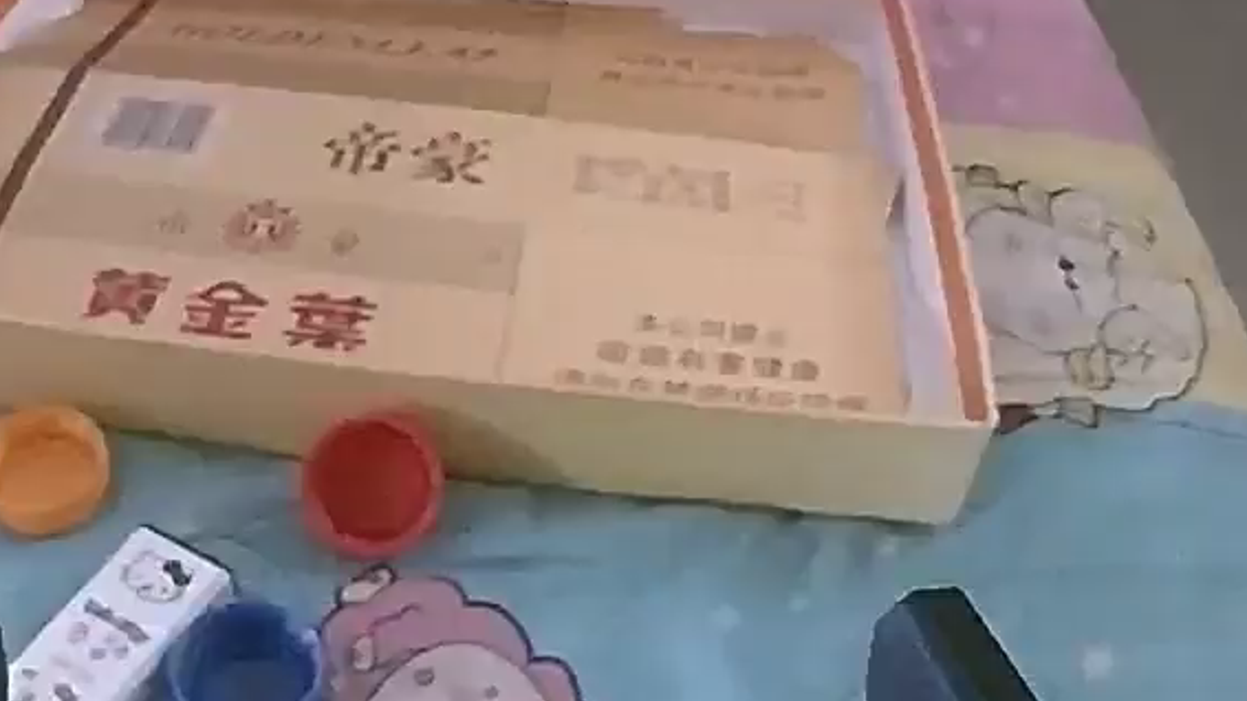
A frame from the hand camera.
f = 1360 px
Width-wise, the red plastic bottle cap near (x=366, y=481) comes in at 3.0 centimeters.
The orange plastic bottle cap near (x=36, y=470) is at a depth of 30.0 centimeters.
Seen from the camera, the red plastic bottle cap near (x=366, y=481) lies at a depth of 29.2 centimeters.
